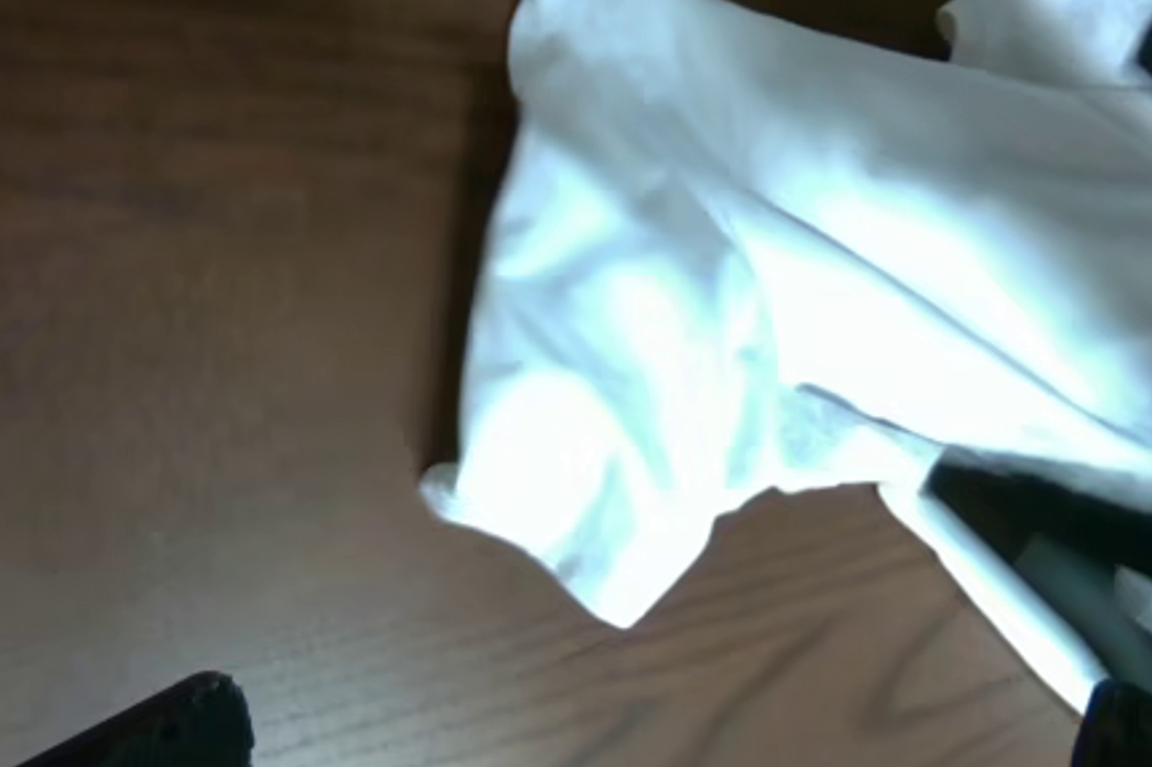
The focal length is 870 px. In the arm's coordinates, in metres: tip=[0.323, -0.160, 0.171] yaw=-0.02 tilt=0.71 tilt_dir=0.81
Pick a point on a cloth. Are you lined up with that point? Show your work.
Cloth: pixel (861, 255)
Spot straight below the gripper: (331, 553)
Offset right in the picture: about 0.183 m
Offset up in the picture: about 0.106 m
Picture right, in the arm's axes = (cos(yaw), sin(yaw)) = (cos(-0.02), sin(-0.02)) = (1.000, -0.020)
Picture up, in the arm's axes = (-sin(yaw), cos(yaw)) = (0.020, 1.000)
Move = offset right * picture right + offset up * picture up = 0.183 * (1.000, -0.020) + 0.106 * (0.020, 1.000) = (0.185, 0.102) m
Goal = tip + move = (0.323, -0.160) + (0.185, 0.102) = (0.508, -0.058) m
Distance to move = sqrt(0.185^2 + 0.102^2) = 0.211 m
Lined up (within 0.02 m)? 0.211 >= 0.02, so no
